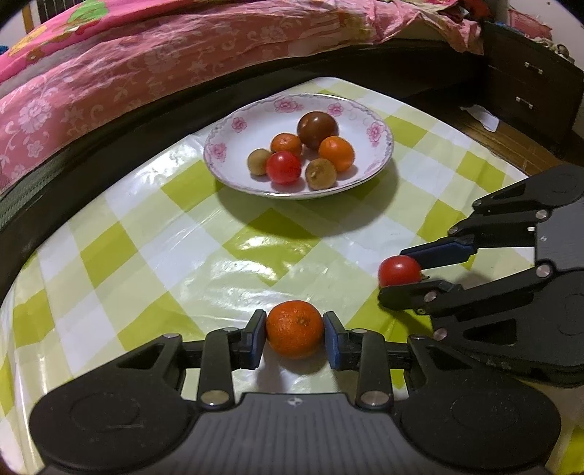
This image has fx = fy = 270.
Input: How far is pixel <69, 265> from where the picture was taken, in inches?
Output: 8.0 inches
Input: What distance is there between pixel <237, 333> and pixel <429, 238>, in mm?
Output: 171 millimeters
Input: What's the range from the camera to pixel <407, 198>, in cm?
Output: 23.1 centimeters
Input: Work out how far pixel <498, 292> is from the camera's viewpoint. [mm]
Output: 92 millimeters
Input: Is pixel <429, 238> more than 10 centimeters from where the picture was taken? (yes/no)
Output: yes
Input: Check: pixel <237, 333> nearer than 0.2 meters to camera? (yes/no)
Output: yes
